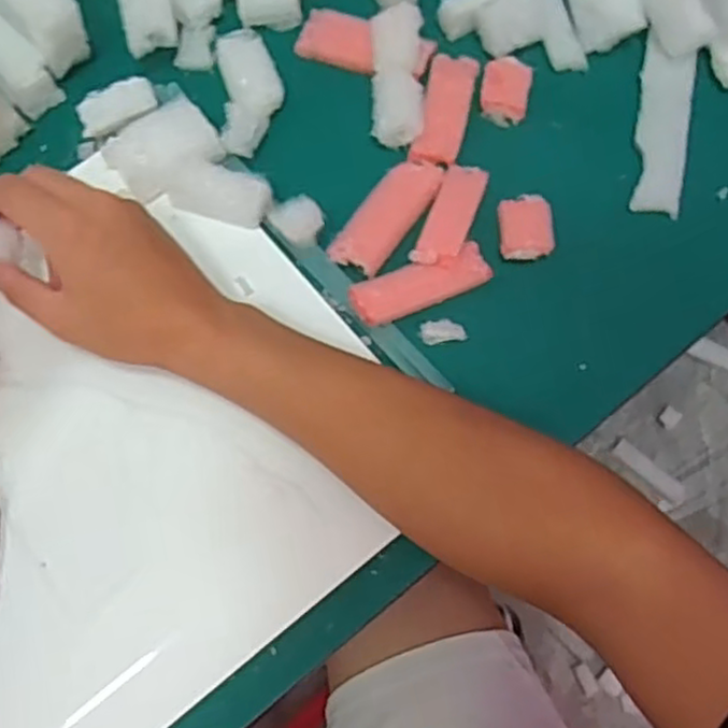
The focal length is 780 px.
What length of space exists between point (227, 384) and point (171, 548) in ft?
0.348

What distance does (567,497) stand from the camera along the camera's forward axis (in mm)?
342

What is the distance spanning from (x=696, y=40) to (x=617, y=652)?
13.73 inches

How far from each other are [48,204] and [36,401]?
118mm

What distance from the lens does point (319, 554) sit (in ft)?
1.413

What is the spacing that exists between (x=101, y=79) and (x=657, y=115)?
344 millimetres

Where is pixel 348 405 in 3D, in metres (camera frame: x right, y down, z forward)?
(-0.007, 0.021, 0.378)

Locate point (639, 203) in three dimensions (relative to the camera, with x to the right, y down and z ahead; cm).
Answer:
(15.9, -9.2, 46.2)

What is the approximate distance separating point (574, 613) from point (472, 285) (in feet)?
0.615

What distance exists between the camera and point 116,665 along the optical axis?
406 millimetres

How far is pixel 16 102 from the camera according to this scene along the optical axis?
19.39 inches

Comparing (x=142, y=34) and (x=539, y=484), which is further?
(x=142, y=34)

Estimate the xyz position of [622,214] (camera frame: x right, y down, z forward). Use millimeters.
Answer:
(150, -86, 463)

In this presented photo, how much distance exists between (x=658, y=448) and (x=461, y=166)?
2.632ft

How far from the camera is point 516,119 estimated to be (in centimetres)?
48.1

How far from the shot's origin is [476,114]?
482 millimetres

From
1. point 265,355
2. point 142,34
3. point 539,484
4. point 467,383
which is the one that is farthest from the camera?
point 142,34

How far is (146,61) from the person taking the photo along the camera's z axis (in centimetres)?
50.1

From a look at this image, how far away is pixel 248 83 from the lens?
0.485m

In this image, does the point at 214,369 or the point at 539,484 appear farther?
the point at 214,369

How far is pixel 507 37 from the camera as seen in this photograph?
48.5 cm

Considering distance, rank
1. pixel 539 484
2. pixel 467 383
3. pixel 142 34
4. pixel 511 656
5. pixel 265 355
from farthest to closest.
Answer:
pixel 511 656, pixel 142 34, pixel 467 383, pixel 265 355, pixel 539 484

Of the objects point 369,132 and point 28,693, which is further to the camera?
point 369,132
